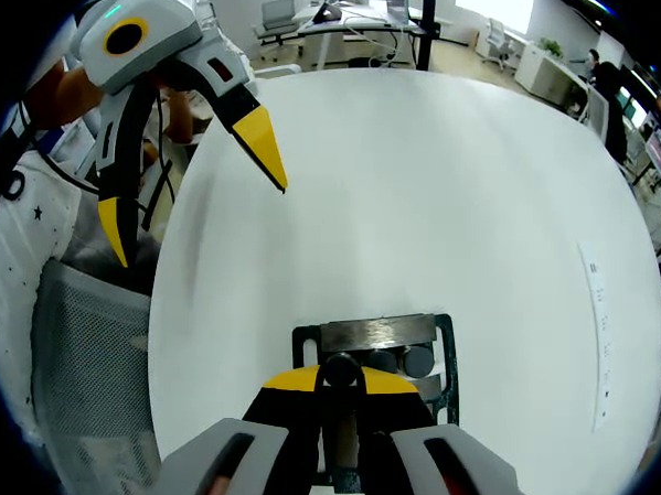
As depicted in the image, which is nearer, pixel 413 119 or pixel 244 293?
pixel 244 293

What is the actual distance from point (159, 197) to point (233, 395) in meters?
1.673

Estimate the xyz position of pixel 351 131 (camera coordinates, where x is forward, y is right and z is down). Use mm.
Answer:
(298, 29, -162)

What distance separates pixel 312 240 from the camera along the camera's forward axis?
9.07 inches

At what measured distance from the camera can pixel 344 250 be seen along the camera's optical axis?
0.731 feet

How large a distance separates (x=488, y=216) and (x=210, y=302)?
31.8 centimetres

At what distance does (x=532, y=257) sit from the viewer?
0.198 metres

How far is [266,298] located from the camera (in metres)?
0.209

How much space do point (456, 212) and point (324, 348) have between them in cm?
19.7

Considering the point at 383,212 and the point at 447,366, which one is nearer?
the point at 447,366

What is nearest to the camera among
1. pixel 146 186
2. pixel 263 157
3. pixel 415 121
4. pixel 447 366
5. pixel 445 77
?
pixel 263 157

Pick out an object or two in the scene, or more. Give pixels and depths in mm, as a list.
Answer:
- dark rubber stopper (341, 367): 113 mm

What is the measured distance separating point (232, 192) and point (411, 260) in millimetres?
223

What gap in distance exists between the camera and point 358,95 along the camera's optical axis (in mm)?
345

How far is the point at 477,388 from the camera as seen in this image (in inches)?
6.02

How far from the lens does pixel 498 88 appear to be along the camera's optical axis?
1.224 feet

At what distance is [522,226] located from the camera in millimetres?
215

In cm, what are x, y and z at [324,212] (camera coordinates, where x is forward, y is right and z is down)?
(24.3, -0.6, -3.7)
